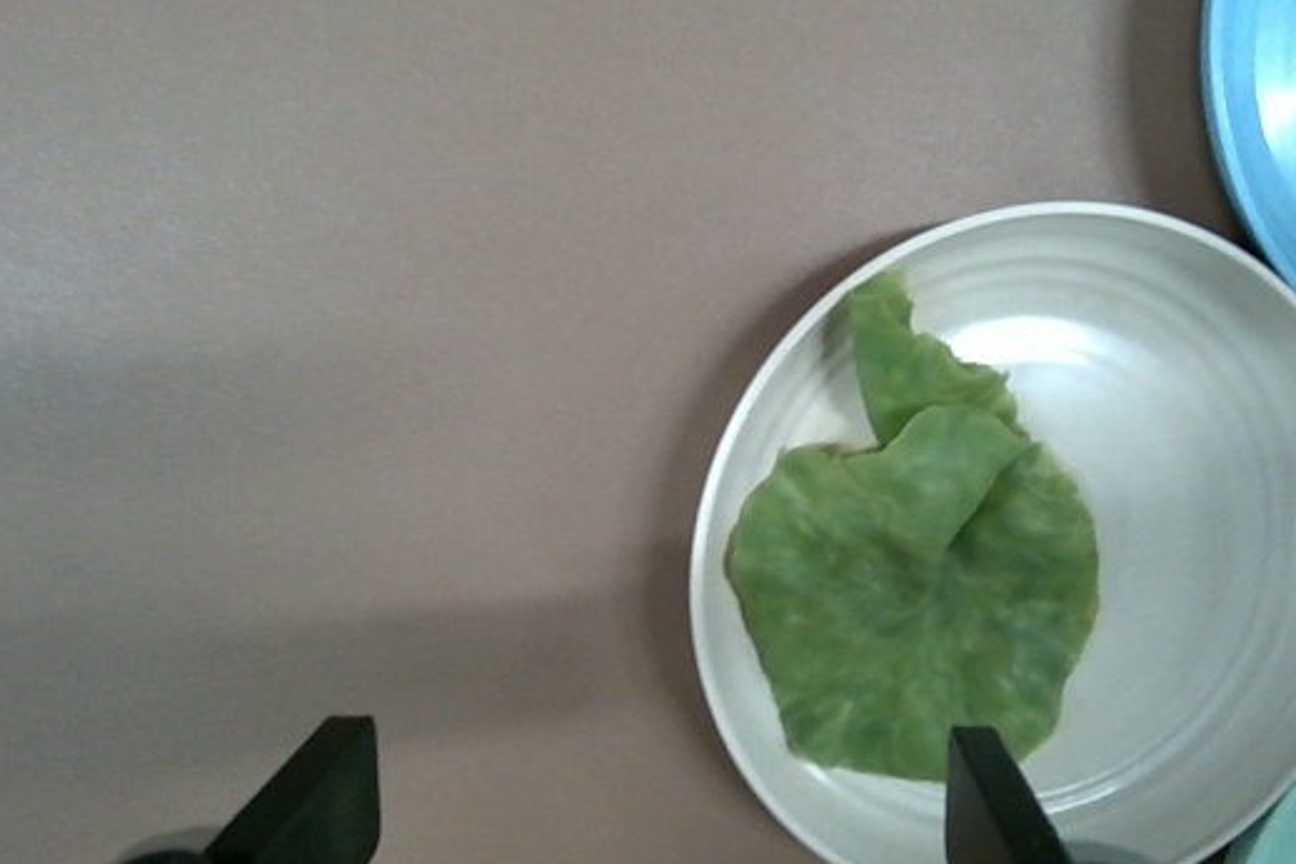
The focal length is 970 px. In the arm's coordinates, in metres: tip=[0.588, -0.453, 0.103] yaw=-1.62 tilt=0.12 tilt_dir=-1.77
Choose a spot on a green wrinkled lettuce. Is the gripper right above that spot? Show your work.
Green wrinkled lettuce: at (912, 575)
Where the gripper would land: (640, 586)
Error right in the picture ≈ 0.073 m
Error up in the picture ≈ 0.004 m
Picture right, in the arm's axes = (cos(yaw), sin(yaw)) = (cos(-1.62), sin(-1.62)) = (-0.049, -0.999)
Picture up, in the arm's axes = (-sin(yaw), cos(yaw)) = (0.999, -0.049)
Move = error right * picture right + error up * picture up = 0.073 * (-0.049, -0.999) + 0.004 * (0.999, -0.049) = (0.000, -0.073) m
New position = tip + move = (0.588, -0.453) + (0.000, -0.073) = (0.588, -0.526) m
Distance to move = sqrt(0.000^2 + (-0.073)^2) = 0.073 m
Lined up (within 0.02 m)? 0.073 >= 0.02, so no
